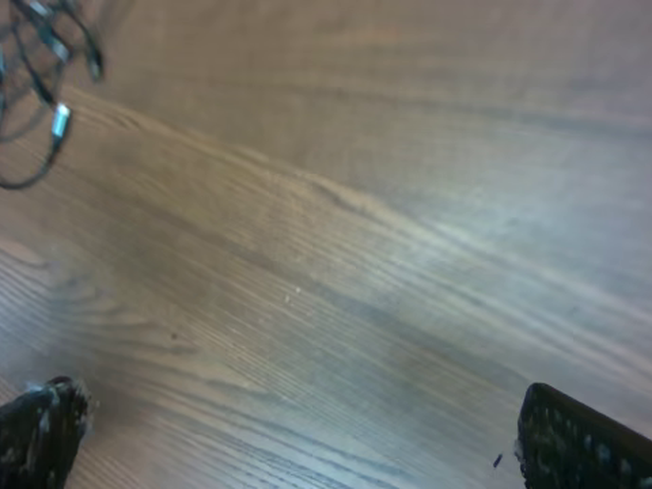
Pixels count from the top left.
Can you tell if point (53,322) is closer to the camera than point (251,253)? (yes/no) no
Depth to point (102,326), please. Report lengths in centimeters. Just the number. 38.5
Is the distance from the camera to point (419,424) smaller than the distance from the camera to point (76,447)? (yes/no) no
